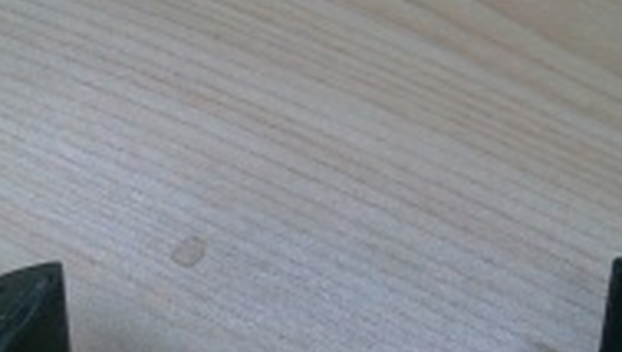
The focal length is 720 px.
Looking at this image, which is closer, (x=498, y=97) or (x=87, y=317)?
(x=87, y=317)

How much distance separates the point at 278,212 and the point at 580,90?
6.2 centimetres

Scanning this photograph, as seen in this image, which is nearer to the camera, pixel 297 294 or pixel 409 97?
pixel 297 294

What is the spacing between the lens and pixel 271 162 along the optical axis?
4.93 inches

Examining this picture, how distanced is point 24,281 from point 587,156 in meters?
0.096

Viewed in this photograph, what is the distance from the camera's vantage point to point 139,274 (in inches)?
4.39

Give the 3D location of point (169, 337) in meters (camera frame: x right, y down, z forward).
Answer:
(-0.022, 0.025, 0.106)

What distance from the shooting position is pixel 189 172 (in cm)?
12.3

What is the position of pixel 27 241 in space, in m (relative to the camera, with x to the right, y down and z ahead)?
(-0.046, 0.011, 0.114)

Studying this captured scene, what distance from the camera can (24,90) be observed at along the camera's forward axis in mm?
132

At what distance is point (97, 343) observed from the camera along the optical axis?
10.5 centimetres

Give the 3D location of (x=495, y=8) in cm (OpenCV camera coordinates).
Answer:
(3.6, -3.3, 14.9)

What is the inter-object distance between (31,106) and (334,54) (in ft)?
0.188

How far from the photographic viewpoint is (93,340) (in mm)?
105

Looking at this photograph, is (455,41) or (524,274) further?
(455,41)

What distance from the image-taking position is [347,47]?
14.1 centimetres

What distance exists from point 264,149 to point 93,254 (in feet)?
0.114

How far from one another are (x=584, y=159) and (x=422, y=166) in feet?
0.093

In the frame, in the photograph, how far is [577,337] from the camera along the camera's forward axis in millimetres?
109

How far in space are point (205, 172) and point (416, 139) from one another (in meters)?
0.038

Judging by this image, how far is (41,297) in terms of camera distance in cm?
7.8
